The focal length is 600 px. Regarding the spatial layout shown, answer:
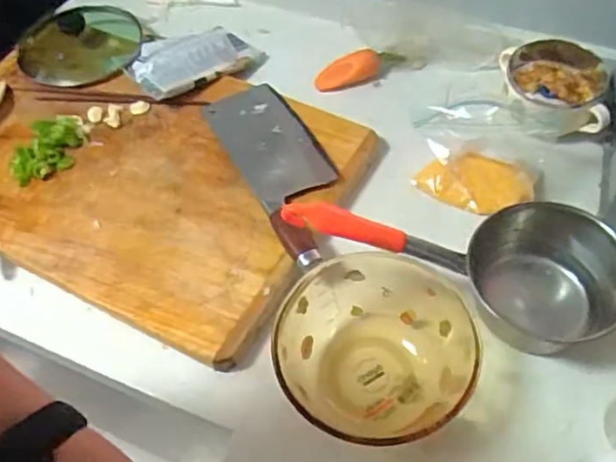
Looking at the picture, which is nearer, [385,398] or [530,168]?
[385,398]

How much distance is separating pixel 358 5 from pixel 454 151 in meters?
0.252

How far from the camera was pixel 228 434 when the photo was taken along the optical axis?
57.4 cm

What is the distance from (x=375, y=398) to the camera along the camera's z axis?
1.869 ft

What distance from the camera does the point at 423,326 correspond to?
1.984 feet

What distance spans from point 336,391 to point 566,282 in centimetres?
26.3

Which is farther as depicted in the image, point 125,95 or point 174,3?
point 174,3

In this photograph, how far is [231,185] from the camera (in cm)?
69.7

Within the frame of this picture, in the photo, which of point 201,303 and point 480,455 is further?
point 201,303

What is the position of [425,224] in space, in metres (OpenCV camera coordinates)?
(0.137, -0.007, 0.697)

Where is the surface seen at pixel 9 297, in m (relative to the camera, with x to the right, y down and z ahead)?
(-0.335, 0.074, 0.673)

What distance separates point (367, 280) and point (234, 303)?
0.137m

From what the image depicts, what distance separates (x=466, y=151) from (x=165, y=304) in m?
0.372

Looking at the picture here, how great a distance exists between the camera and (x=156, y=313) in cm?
61.1

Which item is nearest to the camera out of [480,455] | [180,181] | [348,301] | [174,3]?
[480,455]

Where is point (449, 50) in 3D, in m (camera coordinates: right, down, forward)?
(0.194, -0.248, 0.828)

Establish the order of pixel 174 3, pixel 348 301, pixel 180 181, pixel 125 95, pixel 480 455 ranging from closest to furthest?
1. pixel 480 455
2. pixel 348 301
3. pixel 180 181
4. pixel 125 95
5. pixel 174 3

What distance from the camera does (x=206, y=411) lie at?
22.75 inches

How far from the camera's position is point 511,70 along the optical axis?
0.763 meters

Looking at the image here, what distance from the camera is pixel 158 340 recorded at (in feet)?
2.021

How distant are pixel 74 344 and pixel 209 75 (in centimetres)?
38.0

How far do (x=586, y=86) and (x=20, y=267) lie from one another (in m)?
0.708

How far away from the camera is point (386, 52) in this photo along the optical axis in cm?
82.4
